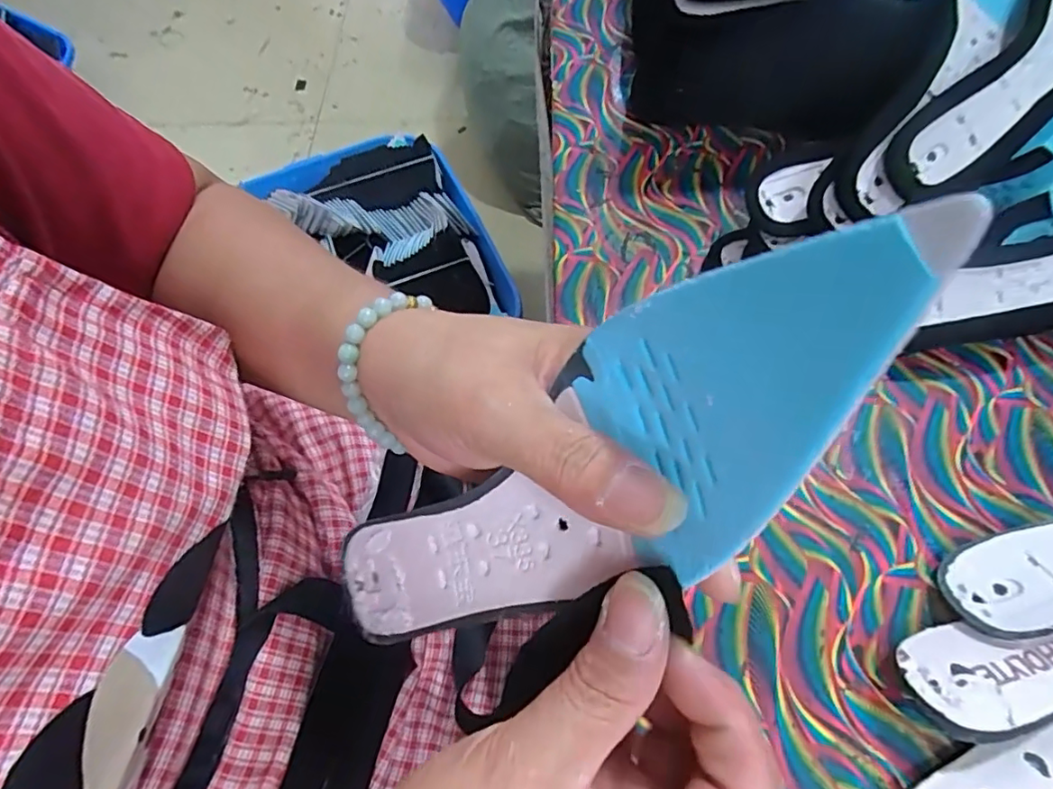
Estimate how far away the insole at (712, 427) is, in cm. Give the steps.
Edge pixels: (441, 628), (967, 193)
Actual size ≈ 20.7 cm
Apparent size = √((967 − 441)² + (628 − 193)²) = 683 px
Focal length ≈ 570 px
Depth = focal length × actual size / apparent size = 570 × 20.7 / 683 = 17.3 cm
